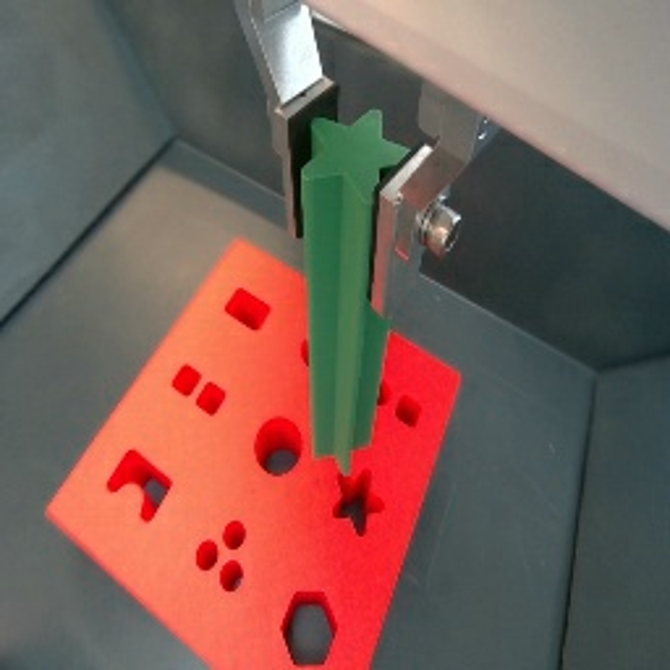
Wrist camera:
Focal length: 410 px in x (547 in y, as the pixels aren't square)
[INFO] 3D distance between the surface at (260, 579) and the surface at (346, 454): 12 cm
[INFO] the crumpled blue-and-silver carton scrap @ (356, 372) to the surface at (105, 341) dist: no crumpled blue-and-silver carton scrap visible
[INFO] red block position in the image: (289, 370)
